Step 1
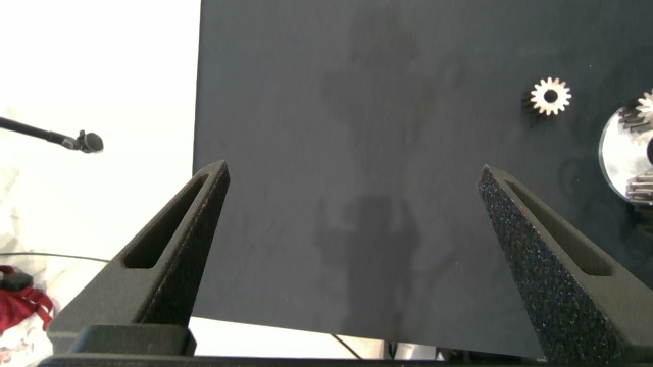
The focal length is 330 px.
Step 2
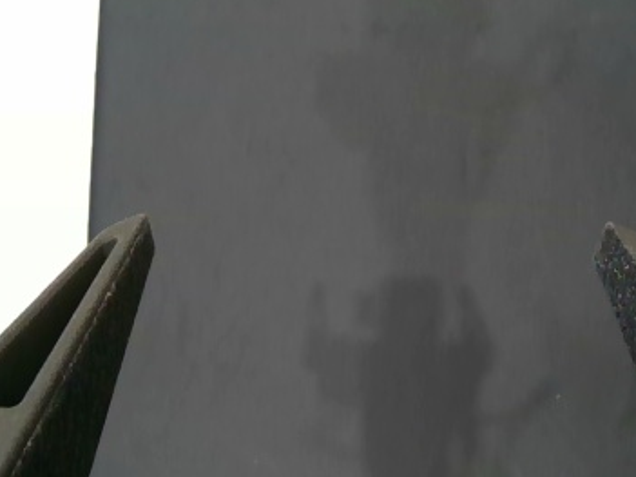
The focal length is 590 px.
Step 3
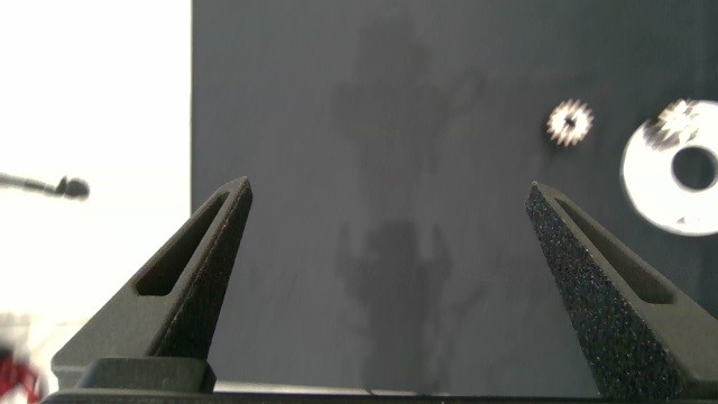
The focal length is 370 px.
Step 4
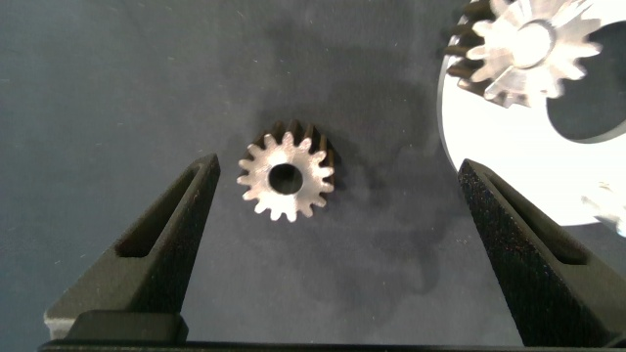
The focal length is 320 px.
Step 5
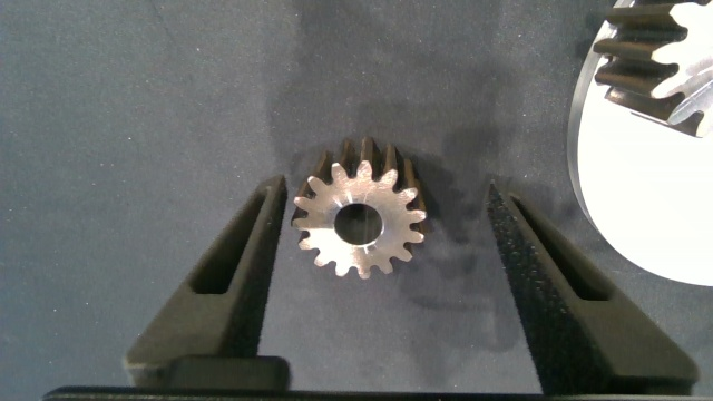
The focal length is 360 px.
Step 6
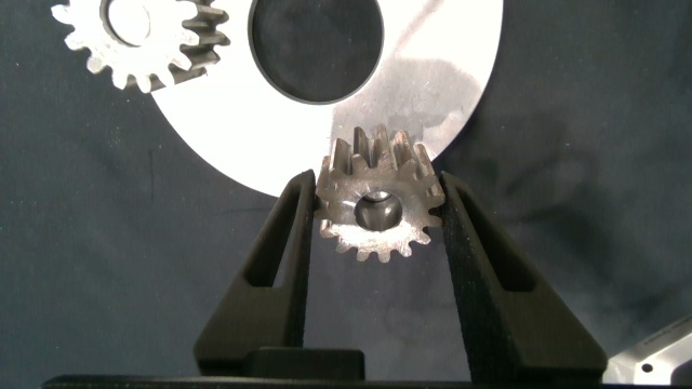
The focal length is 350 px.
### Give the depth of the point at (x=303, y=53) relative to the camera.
14.2 centimeters

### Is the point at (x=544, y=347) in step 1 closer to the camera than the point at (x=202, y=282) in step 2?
yes

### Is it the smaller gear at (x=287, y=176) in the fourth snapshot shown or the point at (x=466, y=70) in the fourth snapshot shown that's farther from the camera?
the smaller gear at (x=287, y=176) in the fourth snapshot shown

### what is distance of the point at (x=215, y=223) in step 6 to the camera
17.4 centimeters

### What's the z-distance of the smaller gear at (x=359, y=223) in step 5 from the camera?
12.0 centimeters

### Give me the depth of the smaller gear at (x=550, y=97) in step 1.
37.6 centimeters

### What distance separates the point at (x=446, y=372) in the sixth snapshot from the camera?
22.2 centimeters

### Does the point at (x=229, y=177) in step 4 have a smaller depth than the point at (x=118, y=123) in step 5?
no

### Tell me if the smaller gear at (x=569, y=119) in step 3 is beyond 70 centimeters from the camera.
no

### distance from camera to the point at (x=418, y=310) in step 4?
19.9 centimeters

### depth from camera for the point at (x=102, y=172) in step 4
17.1 centimeters

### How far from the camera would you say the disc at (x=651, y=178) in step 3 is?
39.2 centimeters

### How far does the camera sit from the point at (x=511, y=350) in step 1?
39.6 centimeters

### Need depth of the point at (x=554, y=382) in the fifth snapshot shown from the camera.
8.1 centimeters

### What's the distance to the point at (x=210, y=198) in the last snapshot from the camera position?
16.8 centimeters

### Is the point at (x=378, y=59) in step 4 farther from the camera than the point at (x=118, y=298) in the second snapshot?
yes

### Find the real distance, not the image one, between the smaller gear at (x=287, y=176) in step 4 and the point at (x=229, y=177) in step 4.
3.9 centimeters

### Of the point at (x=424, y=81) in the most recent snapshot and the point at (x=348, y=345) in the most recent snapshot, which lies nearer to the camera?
the point at (x=424, y=81) in the most recent snapshot

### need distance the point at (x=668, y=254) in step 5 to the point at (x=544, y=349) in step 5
9.0 centimeters

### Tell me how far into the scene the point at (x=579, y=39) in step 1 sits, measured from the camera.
38.8 centimeters

